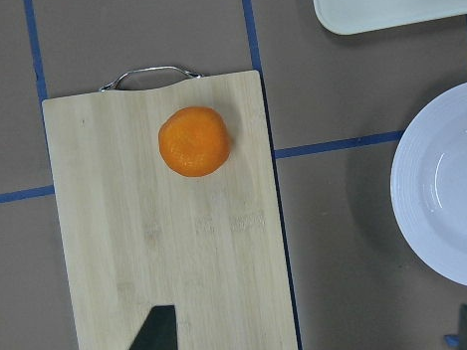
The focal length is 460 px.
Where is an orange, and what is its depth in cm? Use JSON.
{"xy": [193, 135], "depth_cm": 44.7}
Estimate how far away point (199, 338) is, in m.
0.52
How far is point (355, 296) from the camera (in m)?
0.53
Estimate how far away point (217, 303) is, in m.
0.52
